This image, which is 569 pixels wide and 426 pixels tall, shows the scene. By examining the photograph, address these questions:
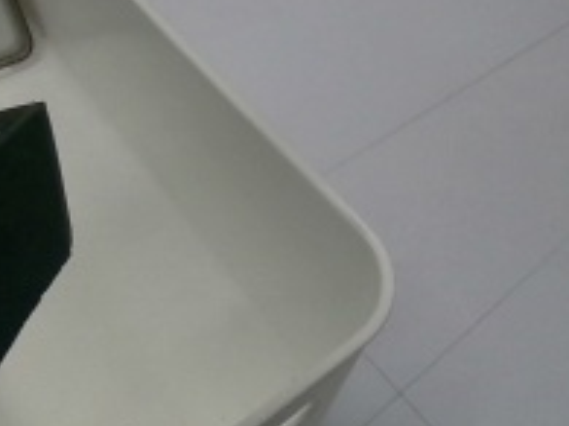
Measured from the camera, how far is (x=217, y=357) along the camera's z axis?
0.23 meters

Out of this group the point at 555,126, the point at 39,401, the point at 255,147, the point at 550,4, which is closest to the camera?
the point at 255,147

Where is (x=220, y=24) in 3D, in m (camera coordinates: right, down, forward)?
(-0.034, -0.102, 0.341)

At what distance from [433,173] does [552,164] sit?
0.06 metres

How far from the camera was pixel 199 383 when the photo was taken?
0.23 meters

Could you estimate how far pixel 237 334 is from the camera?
236mm

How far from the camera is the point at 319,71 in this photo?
1.066ft

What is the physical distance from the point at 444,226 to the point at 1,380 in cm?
17.9

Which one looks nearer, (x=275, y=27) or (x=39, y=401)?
(x=39, y=401)

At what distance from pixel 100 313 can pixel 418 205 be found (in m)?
0.14

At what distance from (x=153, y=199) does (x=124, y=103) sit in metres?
0.04

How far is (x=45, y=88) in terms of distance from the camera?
0.983ft

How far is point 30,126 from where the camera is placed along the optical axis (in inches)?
3.29

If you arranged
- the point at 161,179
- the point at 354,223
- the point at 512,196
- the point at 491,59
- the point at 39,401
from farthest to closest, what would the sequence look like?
the point at 491,59 > the point at 512,196 > the point at 161,179 > the point at 39,401 > the point at 354,223

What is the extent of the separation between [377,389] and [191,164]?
104 millimetres

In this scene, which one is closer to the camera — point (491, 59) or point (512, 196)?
point (512, 196)

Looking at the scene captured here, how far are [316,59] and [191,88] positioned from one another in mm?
148

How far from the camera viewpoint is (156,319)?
238 millimetres

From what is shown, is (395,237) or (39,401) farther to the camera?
(395,237)

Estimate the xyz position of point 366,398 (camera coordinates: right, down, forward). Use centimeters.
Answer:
(2.9, 6.6, 22.7)

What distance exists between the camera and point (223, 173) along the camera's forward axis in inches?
8.14

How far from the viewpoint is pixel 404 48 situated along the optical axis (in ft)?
1.12

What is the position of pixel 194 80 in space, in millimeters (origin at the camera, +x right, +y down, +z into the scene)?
(-27, -40, 190)
